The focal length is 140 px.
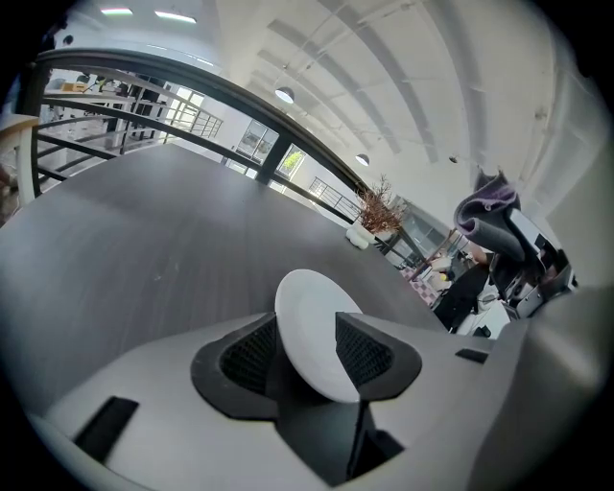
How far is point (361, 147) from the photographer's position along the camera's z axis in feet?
18.93

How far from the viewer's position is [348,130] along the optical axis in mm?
5085

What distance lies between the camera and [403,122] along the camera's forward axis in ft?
9.71

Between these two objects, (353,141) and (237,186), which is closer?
(237,186)

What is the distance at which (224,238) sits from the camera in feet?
0.57

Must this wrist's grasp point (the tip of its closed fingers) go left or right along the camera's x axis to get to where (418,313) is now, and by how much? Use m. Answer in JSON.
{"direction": "right", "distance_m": 0.394}

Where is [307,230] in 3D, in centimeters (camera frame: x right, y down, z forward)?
(0.1, -3.2, 38.8)

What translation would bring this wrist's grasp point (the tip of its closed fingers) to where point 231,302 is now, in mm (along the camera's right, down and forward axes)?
(-75, 1, 6)

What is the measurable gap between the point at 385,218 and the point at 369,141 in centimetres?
652.3

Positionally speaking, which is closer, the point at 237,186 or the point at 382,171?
the point at 237,186

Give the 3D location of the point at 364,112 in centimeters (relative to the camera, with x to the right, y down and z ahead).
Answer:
(185.5, -424.3, 361.9)

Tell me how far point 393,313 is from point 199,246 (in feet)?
1.31

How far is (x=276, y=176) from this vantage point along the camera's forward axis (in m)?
0.61

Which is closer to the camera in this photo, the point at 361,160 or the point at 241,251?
the point at 241,251

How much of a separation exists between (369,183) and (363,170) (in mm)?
798

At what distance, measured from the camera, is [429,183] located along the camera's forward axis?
12.086ft

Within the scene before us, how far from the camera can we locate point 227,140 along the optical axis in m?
5.59

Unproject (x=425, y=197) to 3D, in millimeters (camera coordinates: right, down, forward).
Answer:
(3795, -1461, 3802)

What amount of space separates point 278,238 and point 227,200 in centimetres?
12.5

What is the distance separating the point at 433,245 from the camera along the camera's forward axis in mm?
4395

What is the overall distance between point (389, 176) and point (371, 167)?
97.0cm

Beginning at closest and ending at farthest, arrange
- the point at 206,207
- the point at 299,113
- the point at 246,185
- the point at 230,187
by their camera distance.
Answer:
the point at 206,207 → the point at 230,187 → the point at 246,185 → the point at 299,113

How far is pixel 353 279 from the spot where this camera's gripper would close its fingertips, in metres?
0.23

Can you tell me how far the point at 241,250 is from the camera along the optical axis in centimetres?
17.7

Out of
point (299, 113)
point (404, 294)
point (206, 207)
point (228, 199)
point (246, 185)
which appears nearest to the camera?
point (206, 207)

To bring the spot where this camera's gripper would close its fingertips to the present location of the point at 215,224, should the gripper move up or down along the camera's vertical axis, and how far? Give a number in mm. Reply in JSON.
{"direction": "up", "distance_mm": 78}

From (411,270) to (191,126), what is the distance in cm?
634.9
